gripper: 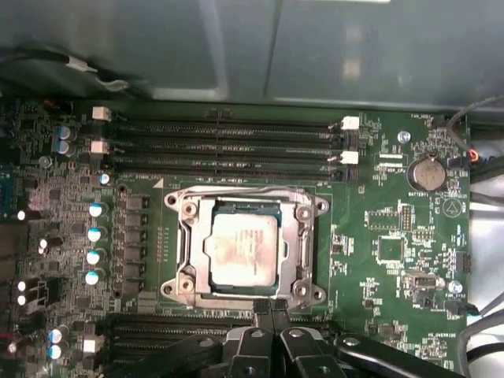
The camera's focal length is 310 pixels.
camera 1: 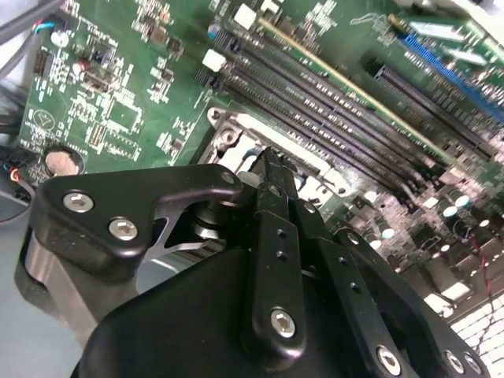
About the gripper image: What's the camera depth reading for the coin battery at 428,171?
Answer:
about 7.6in
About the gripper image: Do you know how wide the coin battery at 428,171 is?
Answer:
about 0.9in
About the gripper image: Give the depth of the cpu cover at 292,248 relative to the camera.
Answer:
about 7.5in
